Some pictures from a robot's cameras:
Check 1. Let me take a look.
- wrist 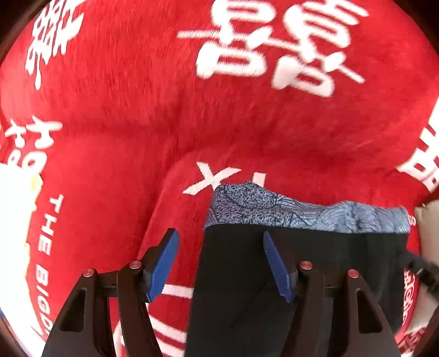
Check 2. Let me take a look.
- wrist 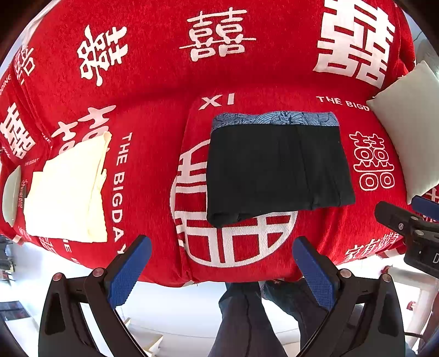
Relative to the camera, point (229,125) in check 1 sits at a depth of 188 mm.
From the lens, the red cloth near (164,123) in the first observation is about 198 mm away.
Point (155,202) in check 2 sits 362 mm from the camera.
